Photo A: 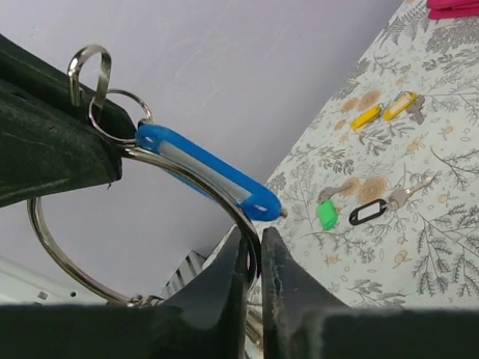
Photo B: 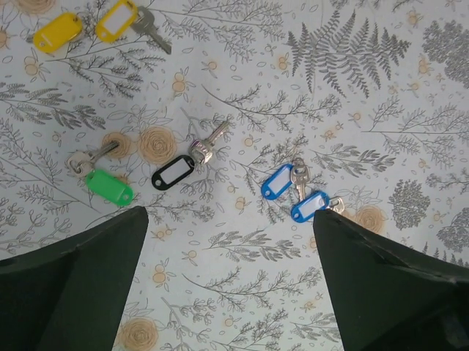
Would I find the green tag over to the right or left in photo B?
Left
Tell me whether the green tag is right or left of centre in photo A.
Right
